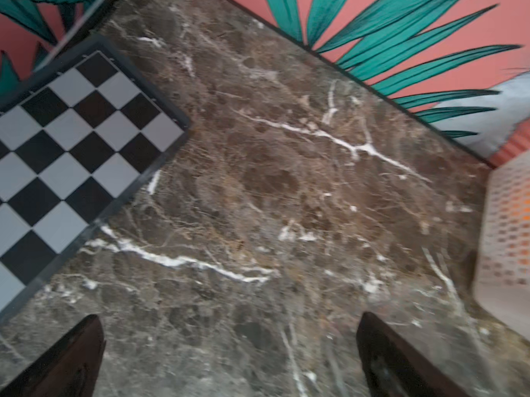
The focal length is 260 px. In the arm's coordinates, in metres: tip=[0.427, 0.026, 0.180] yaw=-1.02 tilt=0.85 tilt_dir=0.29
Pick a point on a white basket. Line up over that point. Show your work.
White basket: at (525, 287)
Where the gripper would land: (181, 297)
Gap right in the image ≈ 0.337 m
Gap up in the image ≈ 0.006 m
Image right, in the arm's axes = (cos(yaw), sin(yaw)) = (cos(-1.02), sin(-1.02)) = (0.523, -0.852)
Image up, in the arm's axes = (-sin(yaw), cos(yaw)) = (0.852, 0.523)
Move = gap right × image right + gap up × image up = 0.337 × (0.523, -0.852) + 0.006 × (0.852, 0.523) = (0.181, -0.284) m
Goal = tip + move = (0.427, 0.026) + (0.181, -0.284) = (0.608, -0.258) m
Distance to move = √(0.181² + (-0.284)²) = 0.337 m
Lined up before moving (within 0.02 m)? 0.337 ≥ 0.02, so no
